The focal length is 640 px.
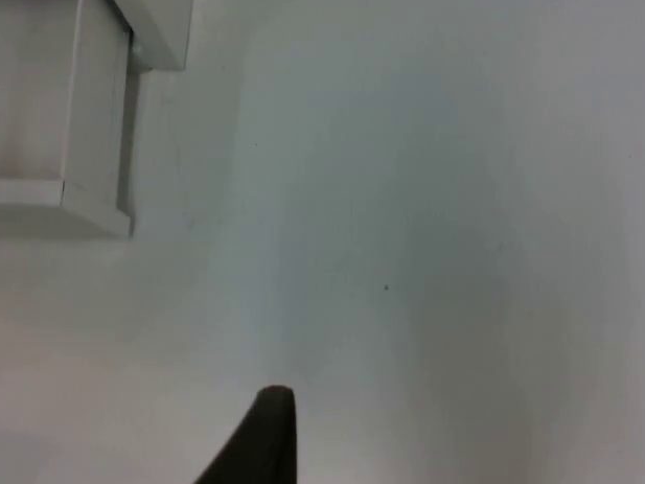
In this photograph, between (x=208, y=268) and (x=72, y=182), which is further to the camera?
(x=208, y=268)

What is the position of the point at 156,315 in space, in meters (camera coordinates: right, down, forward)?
(-0.089, 0.039, 0.340)

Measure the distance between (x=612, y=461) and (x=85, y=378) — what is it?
0.265m

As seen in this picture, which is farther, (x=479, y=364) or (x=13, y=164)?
(x=13, y=164)

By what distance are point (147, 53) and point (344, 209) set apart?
0.140m

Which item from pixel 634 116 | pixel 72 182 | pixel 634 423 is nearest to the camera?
pixel 72 182

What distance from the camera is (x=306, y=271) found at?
340 mm

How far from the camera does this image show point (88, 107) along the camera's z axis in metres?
0.303

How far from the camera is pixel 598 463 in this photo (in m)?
0.304

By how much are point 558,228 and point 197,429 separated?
0.214m

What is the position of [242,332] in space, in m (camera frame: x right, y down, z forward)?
(-0.042, 0.048, 0.334)

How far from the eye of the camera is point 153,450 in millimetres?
320

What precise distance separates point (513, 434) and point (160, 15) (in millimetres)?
278

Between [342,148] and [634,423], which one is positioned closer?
[634,423]

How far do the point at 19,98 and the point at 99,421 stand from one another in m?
0.196

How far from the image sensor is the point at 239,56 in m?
0.379

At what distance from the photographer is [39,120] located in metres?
0.376

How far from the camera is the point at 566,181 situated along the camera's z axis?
34.4cm

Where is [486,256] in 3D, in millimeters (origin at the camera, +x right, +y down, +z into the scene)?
(86, 8, 336)

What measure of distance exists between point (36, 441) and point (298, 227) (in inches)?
6.85

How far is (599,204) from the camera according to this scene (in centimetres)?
33.9

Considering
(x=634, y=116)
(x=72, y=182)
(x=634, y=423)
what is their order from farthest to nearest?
(x=634, y=116) → (x=634, y=423) → (x=72, y=182)

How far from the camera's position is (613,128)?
35.0cm
